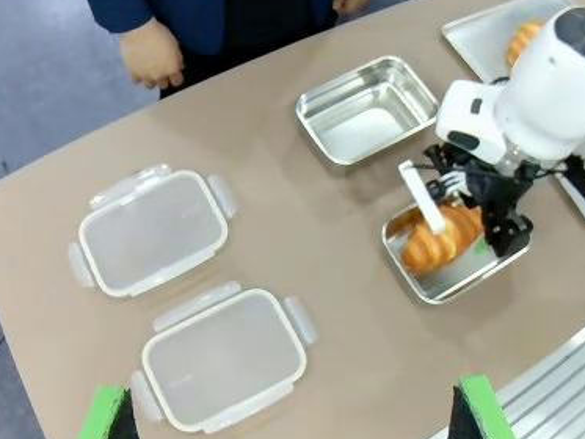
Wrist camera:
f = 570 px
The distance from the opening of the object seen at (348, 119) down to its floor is 5 cm.
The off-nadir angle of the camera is 23°.
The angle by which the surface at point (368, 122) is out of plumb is 87°.
